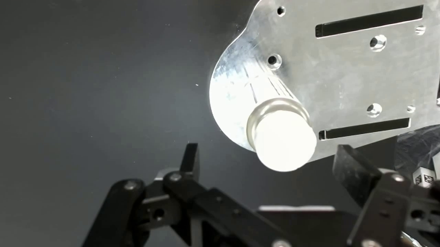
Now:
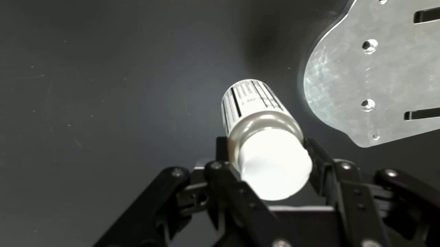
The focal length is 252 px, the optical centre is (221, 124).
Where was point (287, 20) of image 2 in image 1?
[188, 31]
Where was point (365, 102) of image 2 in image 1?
hidden
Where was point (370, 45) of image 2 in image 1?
[276, 61]
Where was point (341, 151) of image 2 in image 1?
[264, 173]
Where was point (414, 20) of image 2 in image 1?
[316, 34]
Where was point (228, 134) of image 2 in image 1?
moved
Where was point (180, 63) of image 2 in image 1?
[74, 78]
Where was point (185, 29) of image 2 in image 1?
[74, 40]
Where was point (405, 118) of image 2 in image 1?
[320, 137]
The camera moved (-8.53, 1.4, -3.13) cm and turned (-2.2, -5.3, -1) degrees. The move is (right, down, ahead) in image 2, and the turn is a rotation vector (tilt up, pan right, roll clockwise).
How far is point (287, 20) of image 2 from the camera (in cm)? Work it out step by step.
Match in image 1: (188, 31)
Lens distortion: small
Corrected for the turn = (188, 31) rotated by (2.2, 5.3, 1) degrees = (213, 20)
Disparity in x = 213 − 287 = -74 px
Pixels from centre = 213 − 221 = -8 px
Depth = (focal length × move right − pixels from centre × move ahead) ÷ disparity = (252 × (-8.53) − (-8) × (-3.13)) ÷ (-74) = (-2149.56 − 25.04) ÷ (-74) = -2174.6 ÷ (-74) = 29.4 cm
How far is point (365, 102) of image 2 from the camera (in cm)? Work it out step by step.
Match in image 1: hidden, so can't triangulate
Depth by eye ≈ 30.5 cm
